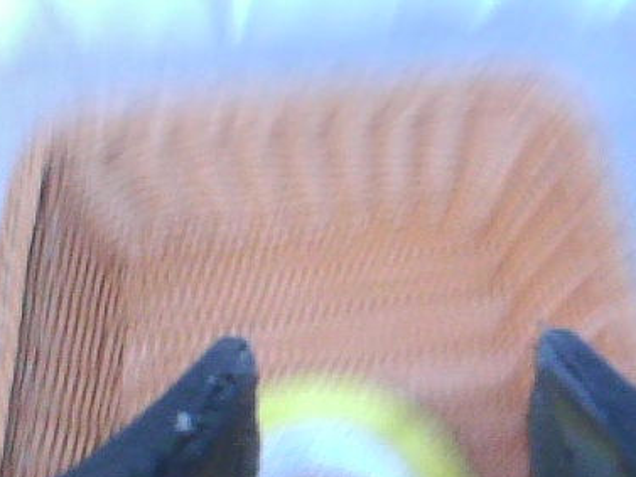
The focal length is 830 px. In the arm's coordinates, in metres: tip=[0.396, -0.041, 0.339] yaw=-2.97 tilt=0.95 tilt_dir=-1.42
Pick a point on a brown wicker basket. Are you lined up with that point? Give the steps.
Brown wicker basket: at (387, 233)
Spot straight below the gripper: below the picture
Error right in the picture ≈ 0.010 m
Error up in the picture ≈ 0.168 m
Picture right, in the arm's axes = (cos(yaw), sin(yaw)) = (cos(-2.97), sin(-2.97)) = (-0.985, -0.171)
Picture up, in the arm's axes = (-sin(yaw), cos(yaw)) = (0.171, -0.985)
Move = error right * picture right + error up * picture up = 0.010 * (-0.985, -0.171) + 0.168 * (0.171, -0.985) = (0.019, -0.167) m
New position = tip + move = (0.396, -0.041) + (0.019, -0.167) = (0.415, -0.208) m
Distance to move = sqrt(0.019^2 + (-0.167)^2) = 0.168 m
Lined up (within 0.02 m)? 0.168 >= 0.02, so no
